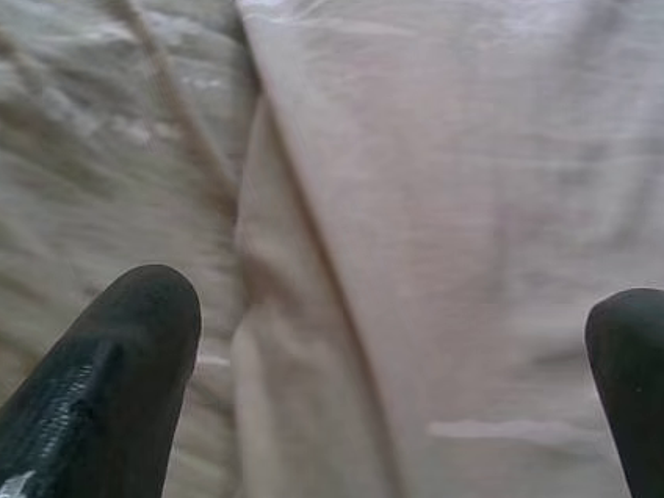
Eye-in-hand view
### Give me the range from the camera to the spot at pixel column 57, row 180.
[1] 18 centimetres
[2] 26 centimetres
2

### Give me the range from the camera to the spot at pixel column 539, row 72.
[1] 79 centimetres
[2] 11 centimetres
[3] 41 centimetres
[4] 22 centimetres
4

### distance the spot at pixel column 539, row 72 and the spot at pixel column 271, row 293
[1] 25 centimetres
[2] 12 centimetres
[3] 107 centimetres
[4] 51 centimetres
2

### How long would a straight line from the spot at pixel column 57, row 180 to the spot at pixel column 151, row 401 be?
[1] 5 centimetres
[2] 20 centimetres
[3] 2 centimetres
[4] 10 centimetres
2

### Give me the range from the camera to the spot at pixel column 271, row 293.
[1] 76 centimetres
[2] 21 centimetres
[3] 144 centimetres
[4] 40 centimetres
2

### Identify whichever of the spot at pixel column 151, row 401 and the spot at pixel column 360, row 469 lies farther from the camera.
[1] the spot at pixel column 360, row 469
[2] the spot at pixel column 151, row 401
1

